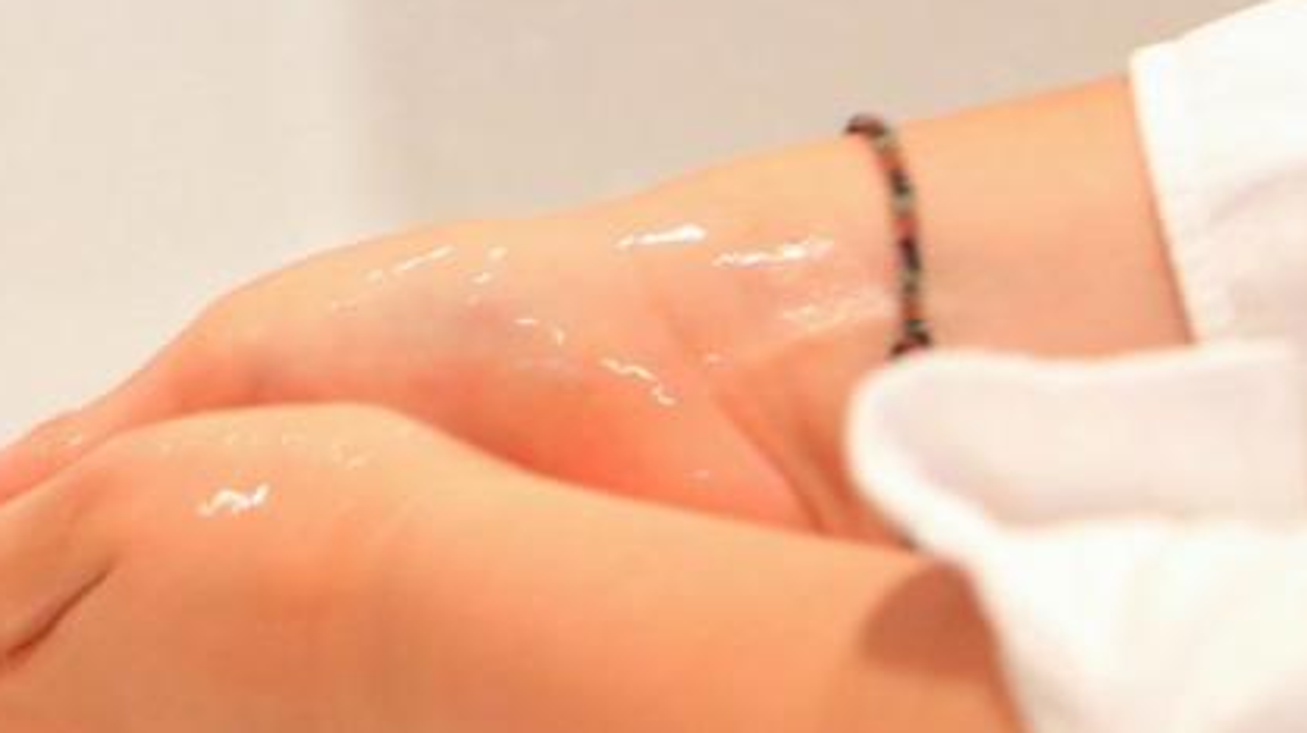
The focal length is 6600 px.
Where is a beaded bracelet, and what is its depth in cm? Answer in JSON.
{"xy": [907, 230], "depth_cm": 94.6}
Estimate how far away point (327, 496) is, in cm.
84.6
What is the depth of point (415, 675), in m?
0.819
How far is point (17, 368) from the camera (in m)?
1.102
